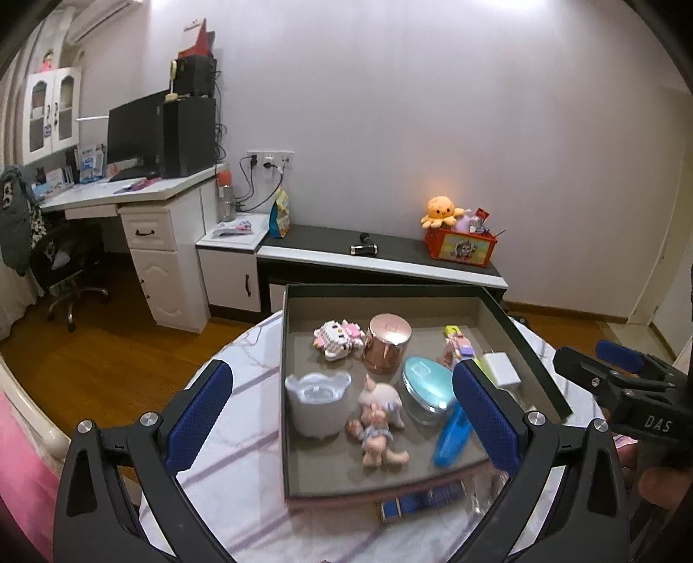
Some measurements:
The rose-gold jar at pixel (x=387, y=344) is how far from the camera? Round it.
About 10 in.
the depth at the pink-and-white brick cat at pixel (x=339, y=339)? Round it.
About 11 in.
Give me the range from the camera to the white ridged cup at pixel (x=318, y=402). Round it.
About 8 in.
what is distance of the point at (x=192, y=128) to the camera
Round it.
About 36 in.
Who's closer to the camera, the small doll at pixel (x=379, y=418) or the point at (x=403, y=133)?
The small doll at pixel (x=379, y=418).
